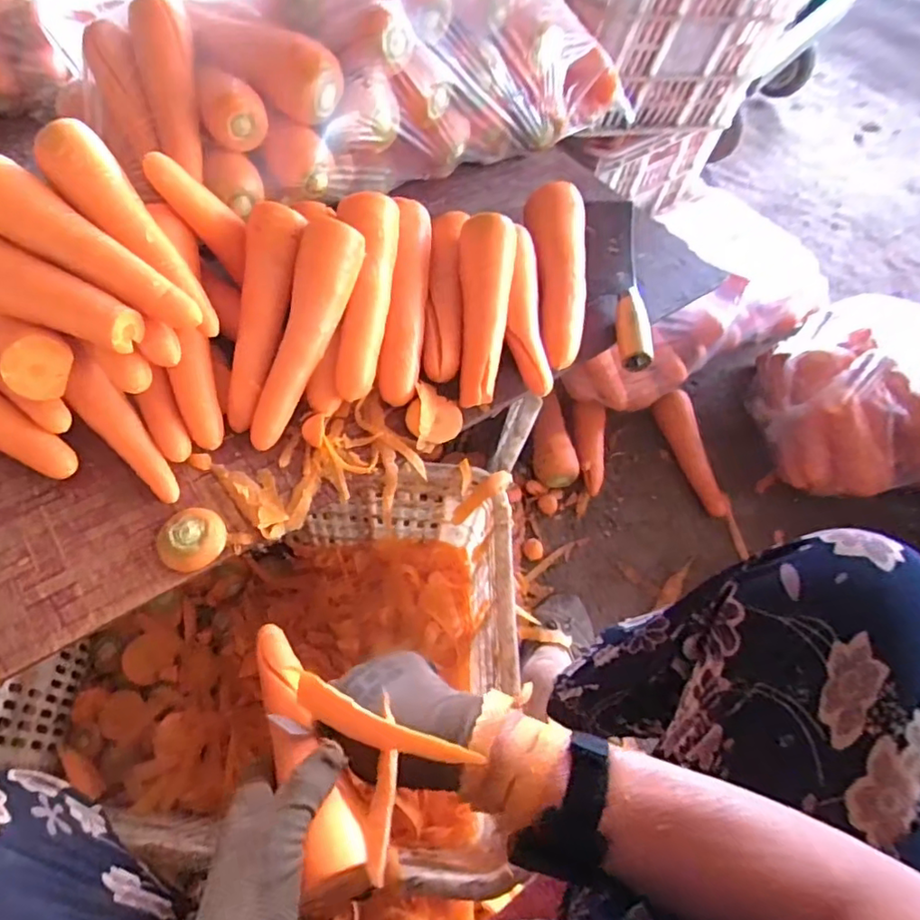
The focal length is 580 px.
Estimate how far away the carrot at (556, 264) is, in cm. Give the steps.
Edge pixels: (551, 181), (565, 368)
Physical size ≈ 20.1 cm
Size in pixels = √((565 − 551)² + (368 − 181)²) = 188 px
Distance = focal length × physical size / size in pixels = 580 × 20.1 / 188 = 62.0 cm
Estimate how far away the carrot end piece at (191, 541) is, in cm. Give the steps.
Edge pixels: (155, 540), (227, 540)
Physical size ≈ 5.9 cm
Size in pixels = 227 − 155 = 72 px
Distance = focal length × physical size / size in pixels = 580 × 5.9 / 72 = 47.5 cm
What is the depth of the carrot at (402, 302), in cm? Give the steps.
Edge pixels: (415, 200), (394, 406)
Physical size ≈ 20.5 cm
Size in pixels = √((415 − 394)² + (406 − 200)²) = 207 px
Distance = focal length × physical size / size in pixels = 580 × 20.5 / 207 = 57.4 cm
